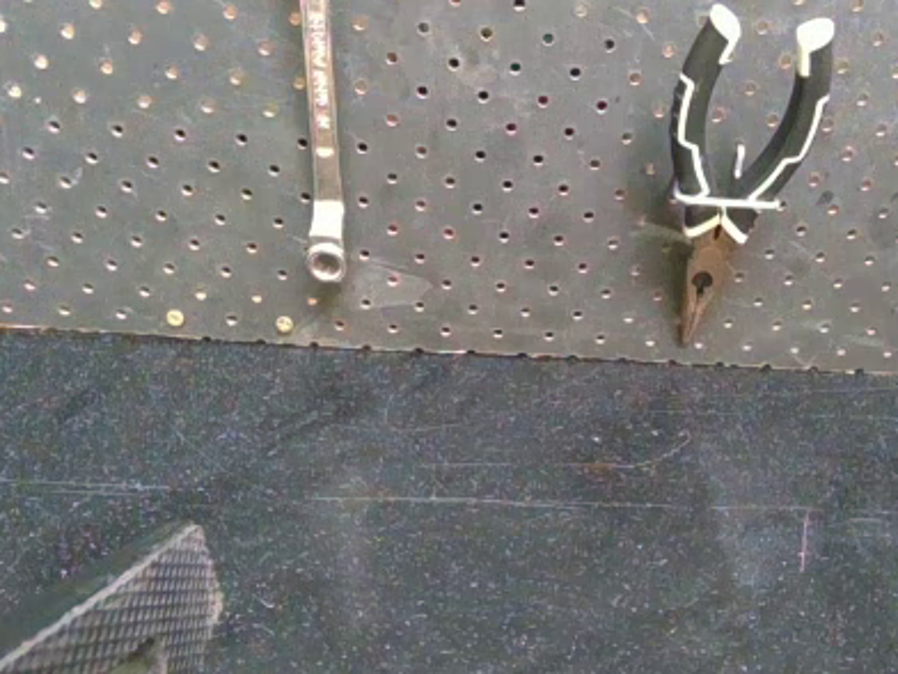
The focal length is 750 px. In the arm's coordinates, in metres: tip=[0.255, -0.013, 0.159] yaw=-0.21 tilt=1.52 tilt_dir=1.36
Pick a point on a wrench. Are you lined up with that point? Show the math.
Wrench: pixel (319, 234)
Where the gripper would land, going straight down: below the image
Gap right in the image ≈ -0.112 m
Gap up in the image ≈ 0.229 m
Image right, in the arm's axes = (cos(yaw), sin(yaw)) = (cos(-0.21), sin(-0.21)) = (0.978, -0.208)
Image up, in the arm's axes = (-sin(yaw), cos(yaw)) = (0.208, 0.978)
Move = gap right × image right + gap up × image up = -0.112 × (0.978, -0.208) + 0.229 × (0.208, 0.978) = (-0.062, 0.247) m
Goal = tip + move = (0.255, -0.013) + (-0.062, 0.247) = (0.193, 0.234) m
Distance to move = √((-0.062)² + 0.247²) = 0.255 m
Lined up (within 0.02 m)? 0.255 ≥ 0.02, so no
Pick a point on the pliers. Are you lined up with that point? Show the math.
Pliers: pixel (720, 209)
Where the gripper would land, going straight down: below the image
Gap right in the image ≈ 0.060 m
Gap up in the image ≈ 0.227 m
Image right, in the arm's axes = (cos(yaw), sin(yaw)) = (cos(-0.21), sin(-0.21)) = (0.978, -0.208)
Image up, in the arm's axes = (-sin(yaw), cos(yaw)) = (0.208, 0.978)
Move = gap right × image right + gap up × image up = 0.060 × (0.978, -0.208) + 0.227 × (0.208, 0.978) = (0.106, 0.210) m
Goal = tip + move = (0.255, -0.013) + (0.106, 0.210) = (0.361, 0.197) m
Distance to move = √(0.106² + 0.210²) = 0.235 m
Lined up (within 0.02 m)? 0.235 ≥ 0.02, so no
